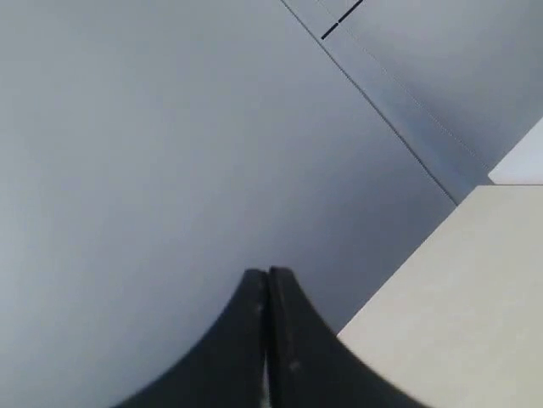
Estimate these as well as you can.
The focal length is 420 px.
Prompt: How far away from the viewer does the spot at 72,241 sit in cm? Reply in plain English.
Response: The z-distance from the camera to the spot at 72,241 is 86.2 centimeters.

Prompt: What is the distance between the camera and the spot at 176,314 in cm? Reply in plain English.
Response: Measured from the camera, the spot at 176,314 is 89.9 centimeters away.

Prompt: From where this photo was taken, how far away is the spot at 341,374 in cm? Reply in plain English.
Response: Measured from the camera, the spot at 341,374 is 6.9 centimeters away.

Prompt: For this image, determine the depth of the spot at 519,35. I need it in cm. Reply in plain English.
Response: The spot at 519,35 is at a depth of 88.4 centimeters.

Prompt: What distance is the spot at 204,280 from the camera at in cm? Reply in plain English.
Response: The distance from the camera to the spot at 204,280 is 90.4 centimeters.

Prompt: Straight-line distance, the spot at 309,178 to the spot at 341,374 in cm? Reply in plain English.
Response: Straight-line distance, the spot at 309,178 to the spot at 341,374: 86.8 centimeters.

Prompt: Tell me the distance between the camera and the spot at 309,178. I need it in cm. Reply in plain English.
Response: By my estimate, the spot at 309,178 is 93.2 centimeters from the camera.

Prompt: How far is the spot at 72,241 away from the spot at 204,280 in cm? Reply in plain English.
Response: The vector from the spot at 72,241 to the spot at 204,280 has a length of 27.9 centimeters.

